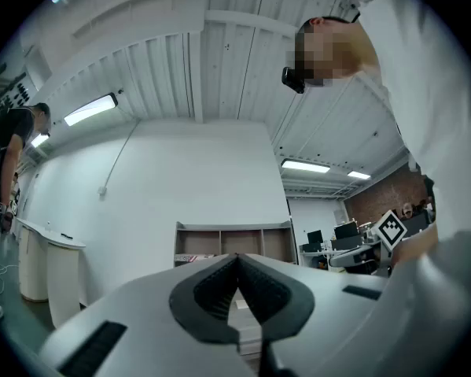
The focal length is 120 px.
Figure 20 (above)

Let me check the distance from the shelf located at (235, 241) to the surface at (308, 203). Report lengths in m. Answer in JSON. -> {"result_m": 4.19}
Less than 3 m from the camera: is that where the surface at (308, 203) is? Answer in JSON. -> {"result": false}
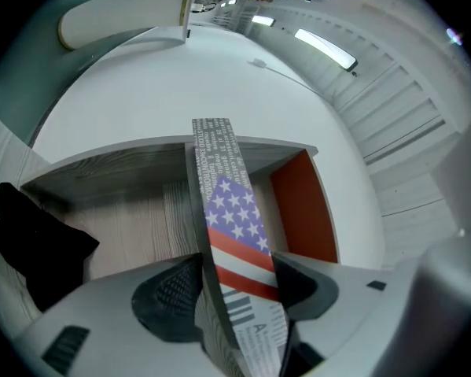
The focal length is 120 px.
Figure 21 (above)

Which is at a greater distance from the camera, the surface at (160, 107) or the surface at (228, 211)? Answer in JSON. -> {"result": "surface at (160, 107)"}
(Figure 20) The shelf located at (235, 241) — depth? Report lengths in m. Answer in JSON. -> {"result_m": 0.90}
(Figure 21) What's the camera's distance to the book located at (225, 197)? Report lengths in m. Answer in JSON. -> {"result_m": 0.09}
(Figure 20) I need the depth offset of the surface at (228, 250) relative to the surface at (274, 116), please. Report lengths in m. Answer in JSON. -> {"result_m": -0.89}
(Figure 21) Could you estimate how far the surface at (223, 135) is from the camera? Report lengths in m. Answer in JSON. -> {"result_m": 0.11}
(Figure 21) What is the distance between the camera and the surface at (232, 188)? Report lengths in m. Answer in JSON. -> {"result_m": 0.09}
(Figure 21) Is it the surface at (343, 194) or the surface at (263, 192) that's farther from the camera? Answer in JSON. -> {"result": "surface at (343, 194)"}
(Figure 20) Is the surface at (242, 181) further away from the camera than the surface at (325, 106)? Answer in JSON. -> {"result": false}
